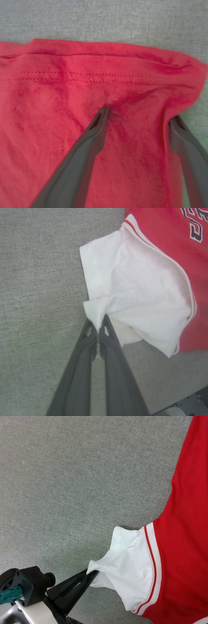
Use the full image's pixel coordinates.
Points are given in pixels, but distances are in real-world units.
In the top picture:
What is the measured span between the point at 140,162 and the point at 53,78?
0.09 metres

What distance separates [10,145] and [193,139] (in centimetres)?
13.9

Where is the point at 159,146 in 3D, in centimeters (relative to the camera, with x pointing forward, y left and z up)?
(9.4, -3.9, -3.0)

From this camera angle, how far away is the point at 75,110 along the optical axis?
0.12m

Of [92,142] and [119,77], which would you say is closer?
[92,142]

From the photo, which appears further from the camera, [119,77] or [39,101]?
[39,101]

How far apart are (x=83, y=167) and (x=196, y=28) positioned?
11.1 cm

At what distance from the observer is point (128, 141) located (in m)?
0.10

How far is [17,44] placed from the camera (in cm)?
13.8

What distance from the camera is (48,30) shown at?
0.418 ft

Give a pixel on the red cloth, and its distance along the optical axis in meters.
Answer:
(50, 95), 0.123 meters

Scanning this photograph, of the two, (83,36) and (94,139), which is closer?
(94,139)

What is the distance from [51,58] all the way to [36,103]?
1.52 inches

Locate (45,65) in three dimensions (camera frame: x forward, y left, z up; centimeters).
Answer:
(12.3, 4.6, 3.1)

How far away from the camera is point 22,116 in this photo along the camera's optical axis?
0.13 metres

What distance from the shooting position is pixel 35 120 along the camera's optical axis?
0.13 meters

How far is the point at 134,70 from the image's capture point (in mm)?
94

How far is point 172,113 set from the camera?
0.285 feet
